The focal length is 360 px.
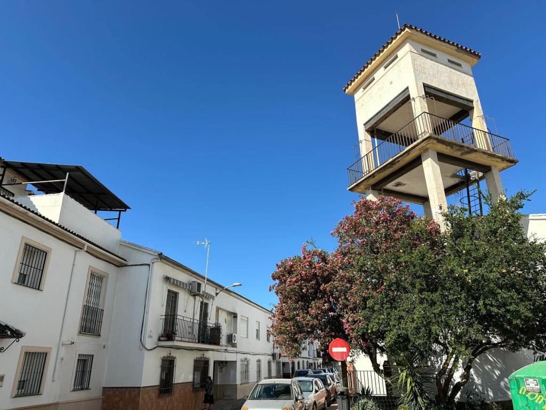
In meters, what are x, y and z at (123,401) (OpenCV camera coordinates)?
(-5.56, 7.29, 13.38)

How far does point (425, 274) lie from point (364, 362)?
7.67m

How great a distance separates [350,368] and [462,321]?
7.96 metres

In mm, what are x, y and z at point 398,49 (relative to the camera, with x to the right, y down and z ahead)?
(5493, -6776, 15727)

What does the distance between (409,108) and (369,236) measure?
7788 mm

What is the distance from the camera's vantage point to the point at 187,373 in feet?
55.8

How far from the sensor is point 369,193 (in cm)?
1608

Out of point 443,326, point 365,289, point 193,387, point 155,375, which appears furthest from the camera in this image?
point 193,387

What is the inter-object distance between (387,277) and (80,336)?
10.9m

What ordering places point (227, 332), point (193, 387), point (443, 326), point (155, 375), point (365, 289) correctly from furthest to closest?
point (227, 332)
point (193, 387)
point (155, 375)
point (365, 289)
point (443, 326)

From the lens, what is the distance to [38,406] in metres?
10.8

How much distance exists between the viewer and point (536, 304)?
335 inches

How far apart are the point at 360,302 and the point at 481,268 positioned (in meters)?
3.34

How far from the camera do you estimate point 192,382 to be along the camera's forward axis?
1730cm

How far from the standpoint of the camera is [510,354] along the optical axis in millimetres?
11633

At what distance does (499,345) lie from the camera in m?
9.42

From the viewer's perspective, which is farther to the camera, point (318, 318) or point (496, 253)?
point (318, 318)

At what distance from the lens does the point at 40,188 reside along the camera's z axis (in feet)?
52.6

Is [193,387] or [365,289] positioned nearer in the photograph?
[365,289]

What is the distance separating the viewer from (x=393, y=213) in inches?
466

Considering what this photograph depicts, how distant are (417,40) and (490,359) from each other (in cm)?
1271

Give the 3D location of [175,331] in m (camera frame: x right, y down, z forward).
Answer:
(-4.22, 5.45, 15.52)

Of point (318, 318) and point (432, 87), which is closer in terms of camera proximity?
point (318, 318)
